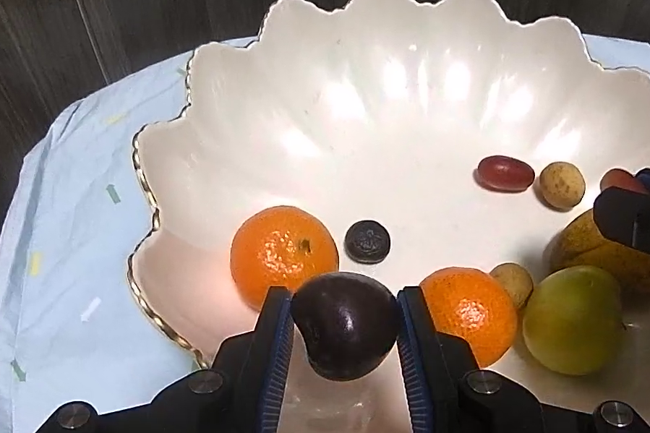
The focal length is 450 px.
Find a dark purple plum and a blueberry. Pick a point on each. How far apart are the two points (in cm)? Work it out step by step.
Dark purple plum: pixel (345, 328), depth ≈ 10.2 cm
Blueberry: pixel (366, 241), depth ≈ 20.3 cm
Gap across the image ≈ 1.3 cm
Depth gap = 20.3 − 10.2 = 10.1 cm
Total distance = √(gap across the image² + depth gap²) = √(1.3² + 10.1²) = 10.2 cm
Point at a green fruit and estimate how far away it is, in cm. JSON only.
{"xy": [572, 321], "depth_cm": 14.9}
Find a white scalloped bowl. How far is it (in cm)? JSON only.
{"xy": [384, 87], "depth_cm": 26.2}
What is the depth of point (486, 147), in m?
0.26
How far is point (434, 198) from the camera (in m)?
0.23
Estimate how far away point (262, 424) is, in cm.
7.0
